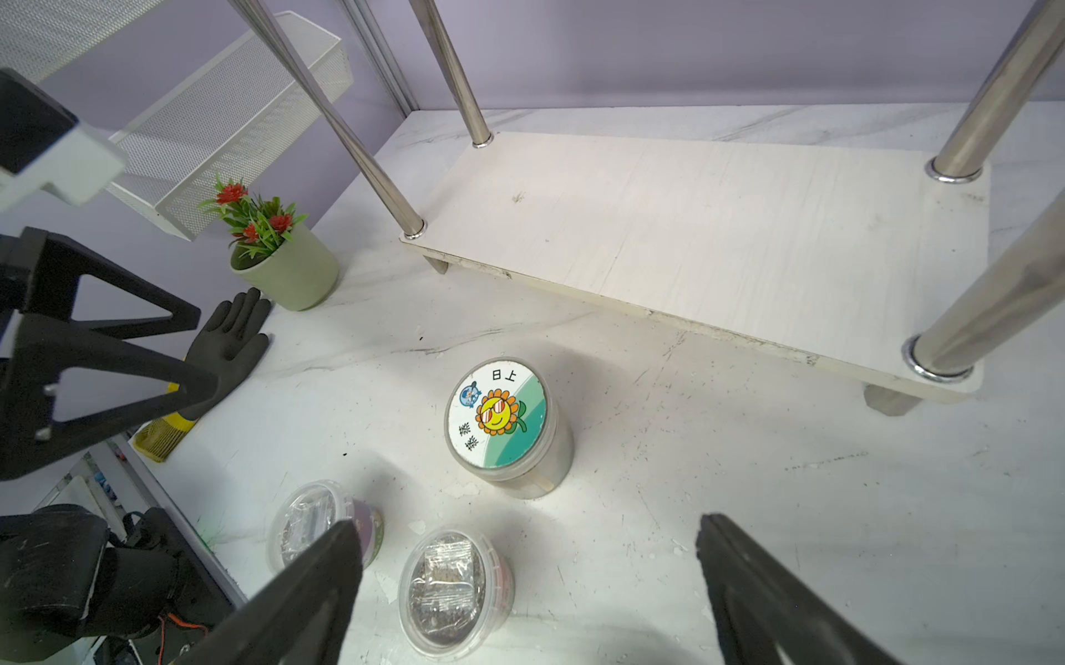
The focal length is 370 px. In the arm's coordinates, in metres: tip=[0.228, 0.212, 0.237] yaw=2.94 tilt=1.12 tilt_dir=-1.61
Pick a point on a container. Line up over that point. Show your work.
Container: at (508, 435)
Where the gripper would land: (624, 589)
Gap right in the image ~ -0.058 m
Gap up in the image ~ 0.080 m
Image right, in the arm's axes = (cos(yaw), sin(yaw)) = (cos(2.94), sin(2.94)) = (-0.980, 0.200)
Image up, in the arm's axes = (-sin(yaw), cos(yaw)) = (-0.200, -0.980)
Move = gap right * image right + gap up * image up = -0.058 * (-0.980, 0.200) + 0.080 * (-0.200, -0.980) = (0.041, -0.090) m
Goal = tip + move = (0.228, 0.212) + (0.041, -0.090) = (0.269, 0.122) m
Distance to move = sqrt(0.041**2 + (-0.090)**2) = 0.099 m
Already lined up (within 0.02 m)? 0.099 >= 0.02, so no
